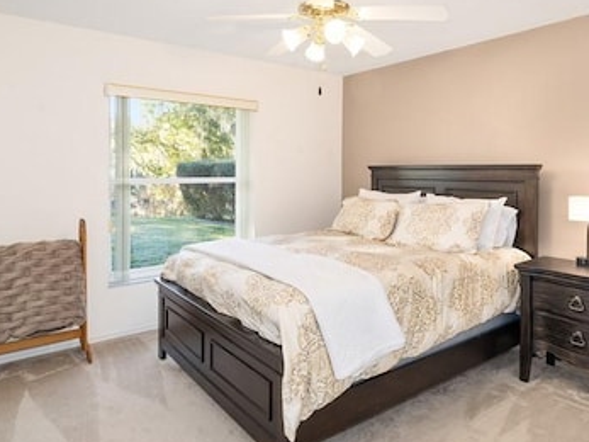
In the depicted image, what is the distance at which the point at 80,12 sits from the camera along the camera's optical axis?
3.15m

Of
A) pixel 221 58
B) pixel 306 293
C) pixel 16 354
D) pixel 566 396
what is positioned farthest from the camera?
pixel 221 58

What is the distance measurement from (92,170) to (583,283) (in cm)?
356

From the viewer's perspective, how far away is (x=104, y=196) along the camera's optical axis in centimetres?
375

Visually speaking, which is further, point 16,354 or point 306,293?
point 16,354

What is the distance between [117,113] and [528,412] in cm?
365

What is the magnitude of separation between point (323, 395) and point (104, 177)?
2566 millimetres

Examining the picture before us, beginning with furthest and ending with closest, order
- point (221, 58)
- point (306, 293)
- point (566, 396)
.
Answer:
1. point (221, 58)
2. point (566, 396)
3. point (306, 293)

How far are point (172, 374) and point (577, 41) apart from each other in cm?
367

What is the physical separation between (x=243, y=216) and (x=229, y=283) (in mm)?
2135

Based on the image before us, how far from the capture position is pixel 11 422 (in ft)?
8.76

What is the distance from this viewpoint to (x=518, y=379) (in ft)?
9.99

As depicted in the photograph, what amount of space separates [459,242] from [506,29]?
1709 millimetres

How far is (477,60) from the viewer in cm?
372

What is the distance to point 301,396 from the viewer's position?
207cm

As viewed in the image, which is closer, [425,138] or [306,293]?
[306,293]

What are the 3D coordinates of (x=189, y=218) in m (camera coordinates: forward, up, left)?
(4.38, 0.05, 0.98)

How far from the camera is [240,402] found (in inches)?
97.6

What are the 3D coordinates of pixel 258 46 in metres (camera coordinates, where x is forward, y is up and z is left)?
(3.92, 1.56, 0.31)

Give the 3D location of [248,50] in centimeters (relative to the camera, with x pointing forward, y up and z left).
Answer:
(404, 157, 41)

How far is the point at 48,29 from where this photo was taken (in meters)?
3.37

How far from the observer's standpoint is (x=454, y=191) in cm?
394

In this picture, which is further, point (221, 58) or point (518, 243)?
point (221, 58)
